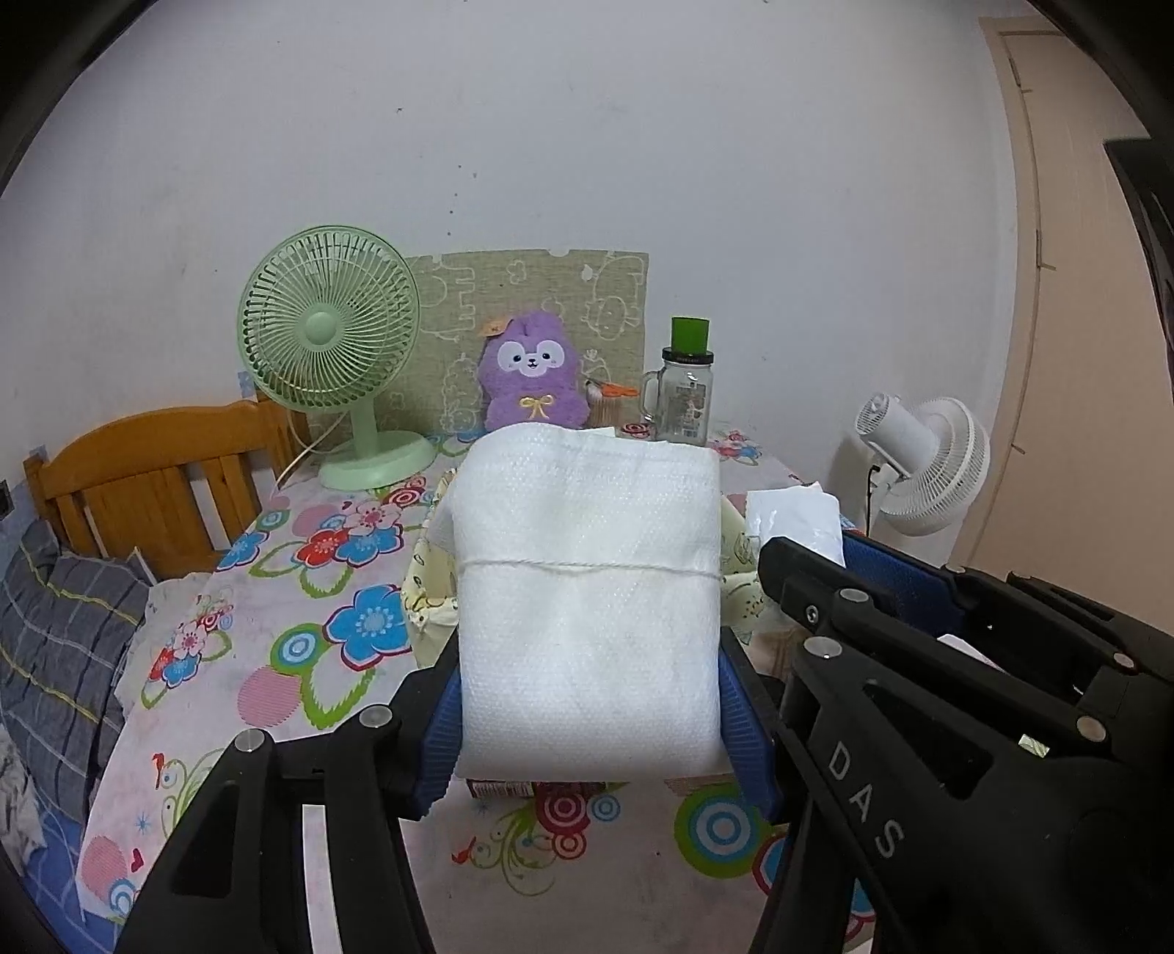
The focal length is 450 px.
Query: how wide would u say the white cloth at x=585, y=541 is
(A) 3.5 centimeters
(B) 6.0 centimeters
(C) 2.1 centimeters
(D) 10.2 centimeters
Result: (B)
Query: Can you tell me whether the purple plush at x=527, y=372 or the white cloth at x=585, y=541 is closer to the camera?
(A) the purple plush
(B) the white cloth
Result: (B)
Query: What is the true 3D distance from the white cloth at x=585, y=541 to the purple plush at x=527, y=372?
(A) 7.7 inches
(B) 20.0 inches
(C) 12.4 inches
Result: (B)
